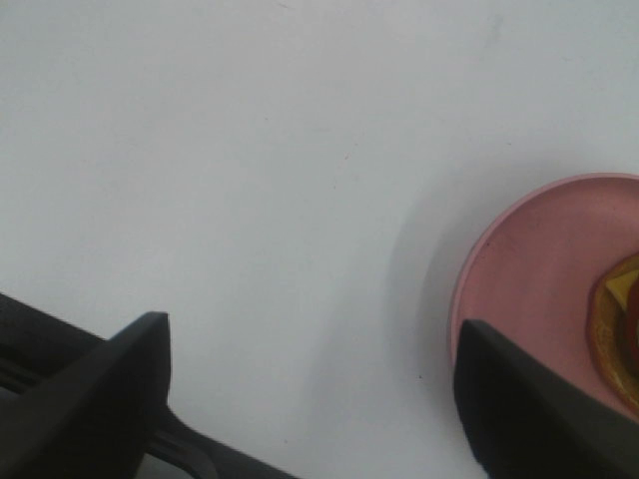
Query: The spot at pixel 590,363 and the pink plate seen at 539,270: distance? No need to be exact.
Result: 6 cm.
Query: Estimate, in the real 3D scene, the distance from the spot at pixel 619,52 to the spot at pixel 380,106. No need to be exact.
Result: 18 cm.
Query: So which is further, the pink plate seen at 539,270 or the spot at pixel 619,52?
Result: The spot at pixel 619,52.
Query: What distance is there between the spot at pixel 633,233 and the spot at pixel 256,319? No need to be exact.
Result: 24 cm.
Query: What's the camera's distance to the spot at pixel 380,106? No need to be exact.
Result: 34 cm.
